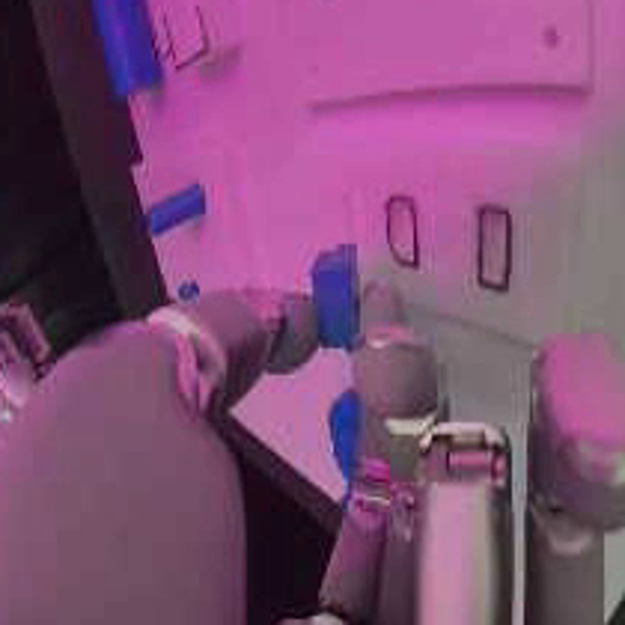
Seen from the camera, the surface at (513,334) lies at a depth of 13 centimetres.
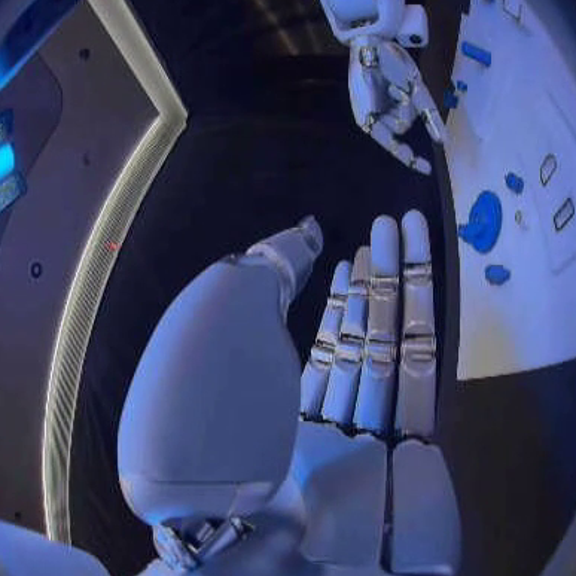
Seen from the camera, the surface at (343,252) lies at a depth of 70 centimetres.
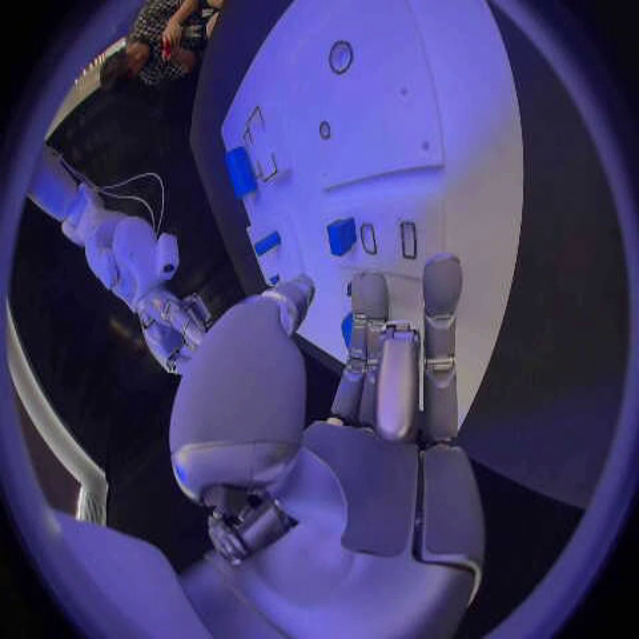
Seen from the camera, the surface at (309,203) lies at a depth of 18 centimetres.
